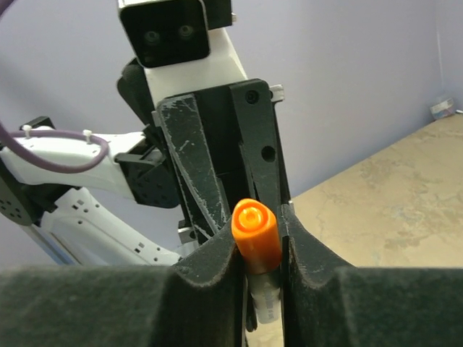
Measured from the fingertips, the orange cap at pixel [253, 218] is 2.2 in away.
